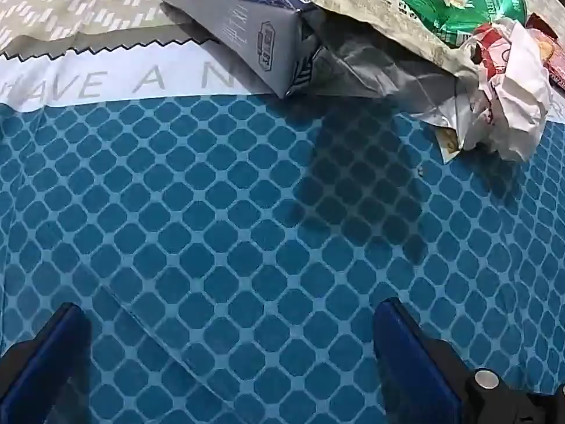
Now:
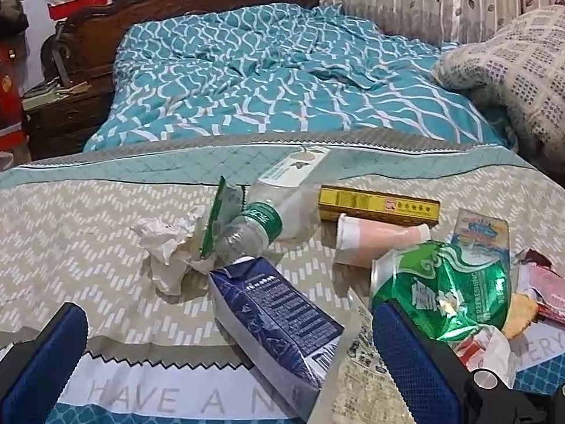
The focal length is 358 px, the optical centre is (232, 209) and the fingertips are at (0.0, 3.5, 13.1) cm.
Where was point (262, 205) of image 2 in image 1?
out of view
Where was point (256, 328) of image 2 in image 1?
out of view
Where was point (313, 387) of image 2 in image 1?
[287, 11]
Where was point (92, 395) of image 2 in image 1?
[0, 96]
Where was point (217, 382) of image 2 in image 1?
[157, 58]
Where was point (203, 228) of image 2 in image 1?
out of view
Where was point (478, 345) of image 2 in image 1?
[499, 34]
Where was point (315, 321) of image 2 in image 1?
out of view
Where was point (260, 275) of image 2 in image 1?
out of view
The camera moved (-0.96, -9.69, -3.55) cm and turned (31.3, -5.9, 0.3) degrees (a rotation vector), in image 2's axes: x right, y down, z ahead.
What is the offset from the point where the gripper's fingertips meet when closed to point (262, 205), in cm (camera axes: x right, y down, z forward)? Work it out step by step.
Same point in image 1: out of view, so can't triangulate
Estimated depth ~ 33.5 cm
Right of the camera = (x - centre x) * depth / focal length = (262 - 232) * 33.5 / 358 = 2.8 cm
Down from the camera = (y - centre y) * depth / focal length = (205 - 209) * 33.5 / 358 = -0.4 cm
Offset = (right, down, depth) - fingertips = (2.8, -0.4, 33.5) - (0.0, 3.5, 13.1) = (2.8, -3.9, 20.4) cm
Between the fingers? no
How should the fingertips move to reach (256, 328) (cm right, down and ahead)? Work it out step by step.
Same point in image 1: out of view, so can't triangulate
Estimated depth ~ 21.3 cm
Right of the camera ~ 1.4 cm
Down from the camera ~ 7.4 cm
Offset = (right, down, depth) - fingertips = (1.4, 7.4, 21.3) - (0.0, 3.5, 13.1) = (1.4, 3.9, 8.2) cm
Between the fingers? no
